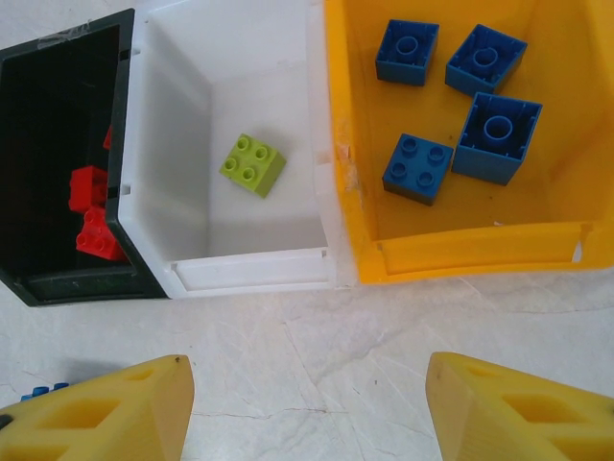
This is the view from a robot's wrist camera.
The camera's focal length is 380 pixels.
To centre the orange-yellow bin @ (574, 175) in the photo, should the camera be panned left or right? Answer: right
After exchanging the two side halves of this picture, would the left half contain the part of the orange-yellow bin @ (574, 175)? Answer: yes
